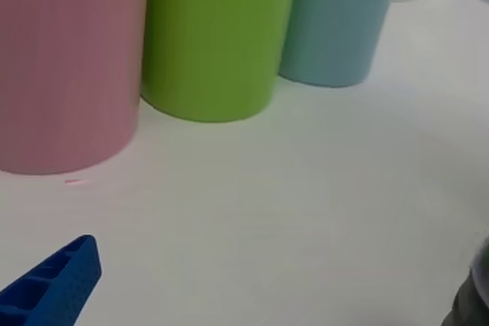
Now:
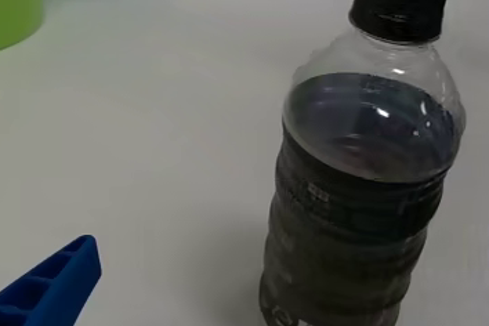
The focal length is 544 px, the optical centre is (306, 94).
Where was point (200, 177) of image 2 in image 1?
[374, 277]
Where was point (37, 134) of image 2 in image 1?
[255, 201]
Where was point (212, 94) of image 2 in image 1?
[393, 203]
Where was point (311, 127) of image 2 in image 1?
out of view
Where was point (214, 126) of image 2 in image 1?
[392, 233]
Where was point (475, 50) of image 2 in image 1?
out of view
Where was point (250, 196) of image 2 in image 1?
[412, 307]
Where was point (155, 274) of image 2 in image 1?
out of view
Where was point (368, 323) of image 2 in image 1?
out of view
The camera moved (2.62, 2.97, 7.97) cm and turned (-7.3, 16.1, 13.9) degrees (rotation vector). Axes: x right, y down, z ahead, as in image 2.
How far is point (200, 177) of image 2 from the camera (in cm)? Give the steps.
Match in image 1: (374, 277)
Lens distortion: small
Corrected for the turn = (374, 277) rotated by (7.3, -16.1, -13.9) degrees = (254, 200)
Shift in x = 254 - 200 = 54 px
Pixels from centre = 254 - 306 = -52 px
Depth = (focal length * move right - pixels from centre * move ahead) / shift = (544 * 2.62 - (-52) * 7.97) / 54 = (1425.28 - (-414.44)) / 54 = 1839.72 / 54 = 34.1 cm
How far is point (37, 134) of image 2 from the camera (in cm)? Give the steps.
Match in image 1: (255, 201)
Lens distortion: small
Corrected for the turn = (255, 201) rotated by (7.3, -16.1, -13.9) degrees = (117, 164)
Shift in x = 117 - 37 = 80 px
Pixels from centre = 117 - 306 = -189 px
Depth = (focal length * move right - pixels from centre * move ahead) / shift = (544 * 2.62 - (-189) * 7.97) / 80 = (1425.28 - (-1506.33)) / 80 = 2931.61 / 80 = 36.6 cm
